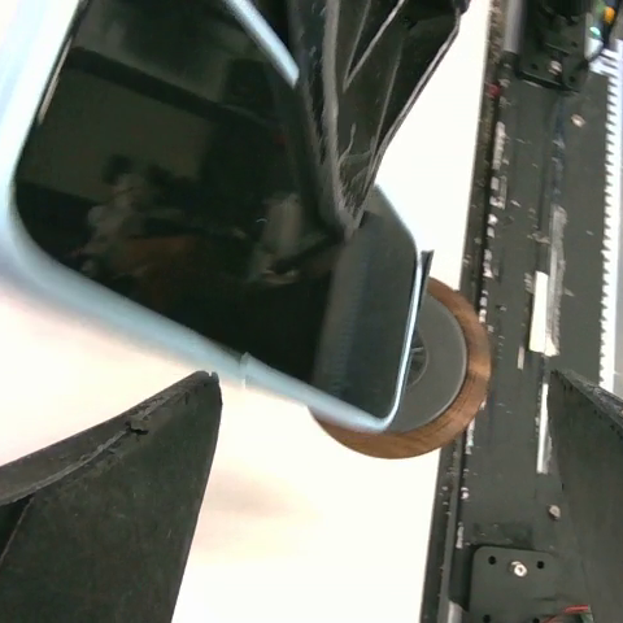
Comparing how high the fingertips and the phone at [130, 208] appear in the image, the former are lower.
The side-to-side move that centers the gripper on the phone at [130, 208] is 4.2 centimetres left.
